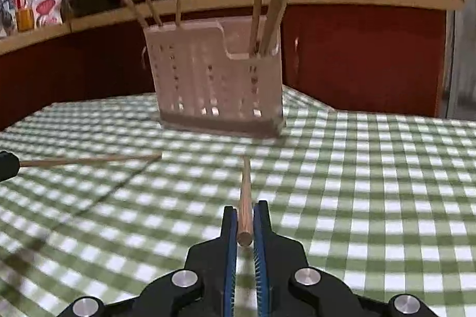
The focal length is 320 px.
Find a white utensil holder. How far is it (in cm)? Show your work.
Pixel: (210, 85)
Edges: (211, 18), (216, 132)
Apparent size = √((216 - 211)² + (132 - 18)²) = 114 px
Actual size ≈ 14.7 cm
Distance = focal length · actual size / apparent size = 320 · 14.7 / 114 = 41.3 cm
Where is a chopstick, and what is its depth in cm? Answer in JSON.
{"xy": [143, 24], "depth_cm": 41.3}
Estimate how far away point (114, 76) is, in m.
0.949
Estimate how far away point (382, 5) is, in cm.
58.7
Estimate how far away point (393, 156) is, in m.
0.332
